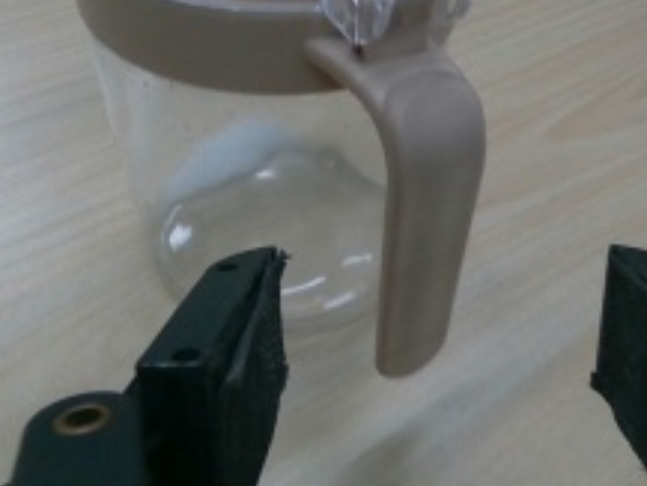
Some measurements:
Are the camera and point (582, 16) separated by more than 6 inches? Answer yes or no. yes
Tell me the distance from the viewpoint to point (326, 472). 151 millimeters
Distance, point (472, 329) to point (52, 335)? 112 millimeters
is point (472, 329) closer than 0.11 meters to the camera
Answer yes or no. no
